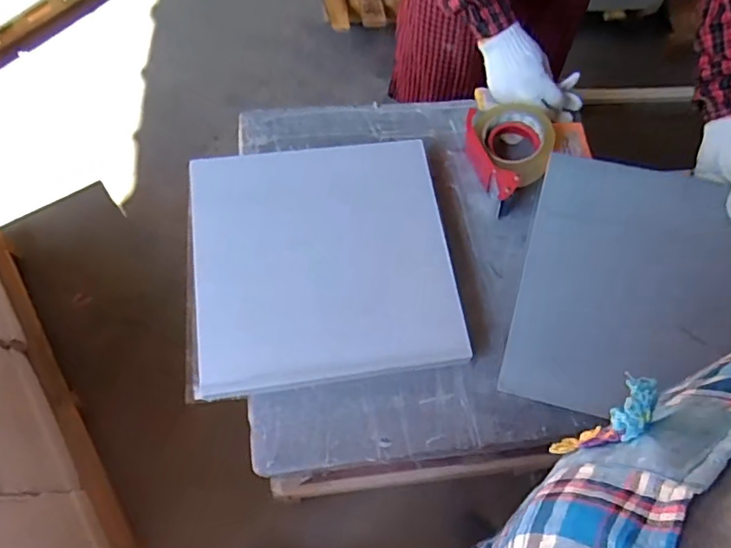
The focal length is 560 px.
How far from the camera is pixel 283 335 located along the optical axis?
0.645m

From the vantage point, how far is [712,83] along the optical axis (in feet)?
2.269

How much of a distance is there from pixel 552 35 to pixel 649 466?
3.886ft

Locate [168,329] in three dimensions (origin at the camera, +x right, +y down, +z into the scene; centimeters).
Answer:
(-47.1, 13.4, 135.4)

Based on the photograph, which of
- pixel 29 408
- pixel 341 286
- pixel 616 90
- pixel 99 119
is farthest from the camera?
pixel 99 119

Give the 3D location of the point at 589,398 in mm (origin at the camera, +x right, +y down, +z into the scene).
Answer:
(268, 149, 666)

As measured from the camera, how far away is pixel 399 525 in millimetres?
1259

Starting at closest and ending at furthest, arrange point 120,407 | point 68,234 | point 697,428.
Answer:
point 697,428 → point 120,407 → point 68,234

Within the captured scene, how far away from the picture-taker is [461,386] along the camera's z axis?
2.186ft

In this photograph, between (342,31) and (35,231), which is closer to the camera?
(35,231)

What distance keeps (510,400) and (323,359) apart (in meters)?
0.228

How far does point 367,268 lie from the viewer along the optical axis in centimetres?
70.0

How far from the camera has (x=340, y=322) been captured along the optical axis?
0.662 metres

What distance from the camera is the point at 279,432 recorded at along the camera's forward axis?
643 mm

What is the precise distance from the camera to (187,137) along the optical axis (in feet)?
5.300

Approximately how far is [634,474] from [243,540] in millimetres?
1158

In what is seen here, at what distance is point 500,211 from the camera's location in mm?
775

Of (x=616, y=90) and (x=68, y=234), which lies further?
(x=616, y=90)

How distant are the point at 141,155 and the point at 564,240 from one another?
3.963 feet

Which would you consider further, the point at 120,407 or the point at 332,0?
the point at 332,0

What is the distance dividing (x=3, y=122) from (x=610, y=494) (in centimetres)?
197.9

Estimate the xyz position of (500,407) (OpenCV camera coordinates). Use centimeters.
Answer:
(16.0, 15.8, 66.1)

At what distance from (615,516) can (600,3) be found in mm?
2062
